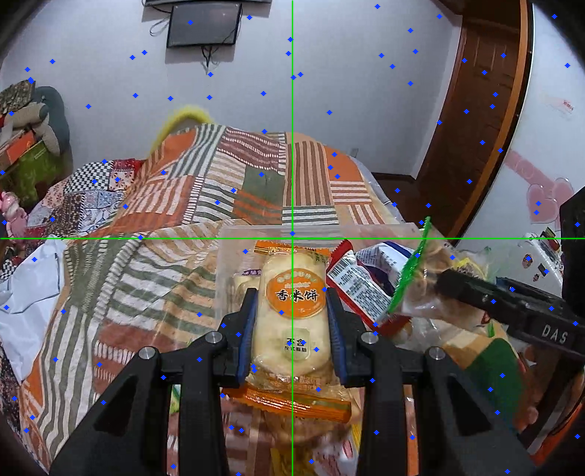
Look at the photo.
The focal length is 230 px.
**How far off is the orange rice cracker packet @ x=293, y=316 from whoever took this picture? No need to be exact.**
about 101 millimeters

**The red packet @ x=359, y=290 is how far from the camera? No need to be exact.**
about 218 millimeters

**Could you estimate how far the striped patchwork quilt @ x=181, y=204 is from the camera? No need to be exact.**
about 410 millimeters

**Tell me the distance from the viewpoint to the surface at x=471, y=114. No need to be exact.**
about 1284 millimeters

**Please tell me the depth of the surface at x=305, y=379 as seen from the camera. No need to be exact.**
about 86 millimeters

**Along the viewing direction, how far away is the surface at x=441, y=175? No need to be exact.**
about 1752 millimeters

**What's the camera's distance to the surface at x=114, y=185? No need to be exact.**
about 651 millimeters

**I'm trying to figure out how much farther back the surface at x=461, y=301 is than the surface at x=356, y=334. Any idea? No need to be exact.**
about 31 millimeters

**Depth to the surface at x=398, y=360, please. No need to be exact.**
about 63 millimeters

